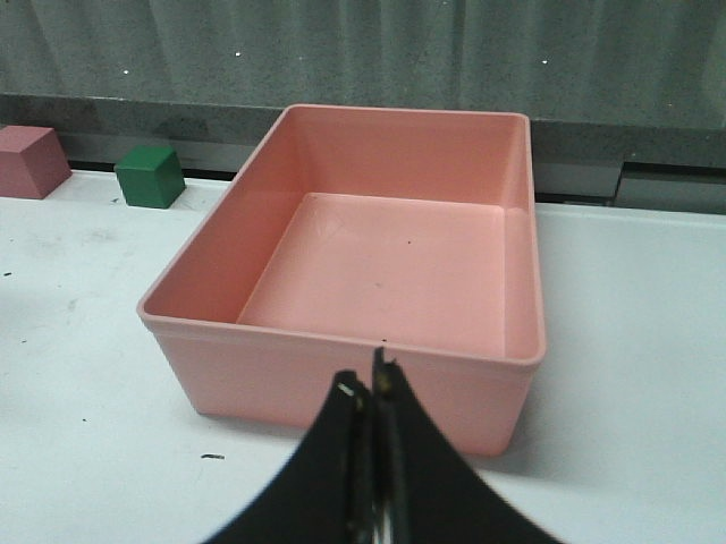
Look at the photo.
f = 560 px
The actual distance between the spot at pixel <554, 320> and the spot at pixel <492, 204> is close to 17 centimeters.
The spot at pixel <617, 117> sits 54 centimeters from the camera.
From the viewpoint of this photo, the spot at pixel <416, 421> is 9 centimeters away.
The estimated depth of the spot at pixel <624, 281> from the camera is 50 centimeters.
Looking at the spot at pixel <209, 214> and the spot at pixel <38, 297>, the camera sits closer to the spot at pixel <209, 214>.
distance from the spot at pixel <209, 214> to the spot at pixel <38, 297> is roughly 21 centimeters
